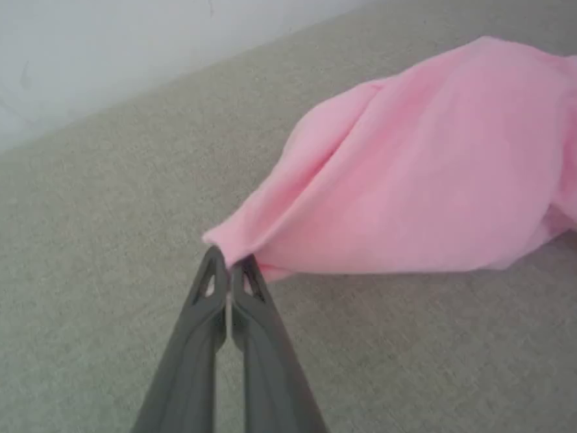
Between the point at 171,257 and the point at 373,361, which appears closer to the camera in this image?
the point at 373,361

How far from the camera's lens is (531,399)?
16.8cm

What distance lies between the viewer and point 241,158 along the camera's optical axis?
0.25 metres

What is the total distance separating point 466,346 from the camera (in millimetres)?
177

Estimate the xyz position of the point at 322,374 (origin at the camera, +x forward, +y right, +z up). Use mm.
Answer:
(165, 17, -80)

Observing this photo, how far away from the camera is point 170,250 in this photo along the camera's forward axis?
0.20 meters

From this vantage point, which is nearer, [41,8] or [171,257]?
[171,257]

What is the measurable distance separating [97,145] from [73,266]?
0.13 m

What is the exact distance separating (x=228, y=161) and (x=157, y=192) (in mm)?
62

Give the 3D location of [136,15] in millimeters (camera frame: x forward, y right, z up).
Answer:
(305, -158, 211)

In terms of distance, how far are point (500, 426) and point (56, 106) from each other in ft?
1.52

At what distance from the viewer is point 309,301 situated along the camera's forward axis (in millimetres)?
185

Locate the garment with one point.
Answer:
(443, 165)

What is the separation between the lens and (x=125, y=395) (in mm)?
155

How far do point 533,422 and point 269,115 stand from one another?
257 millimetres

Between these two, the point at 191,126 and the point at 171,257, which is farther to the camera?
the point at 191,126

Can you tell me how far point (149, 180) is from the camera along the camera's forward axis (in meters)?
0.24

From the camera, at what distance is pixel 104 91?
35.0 centimetres
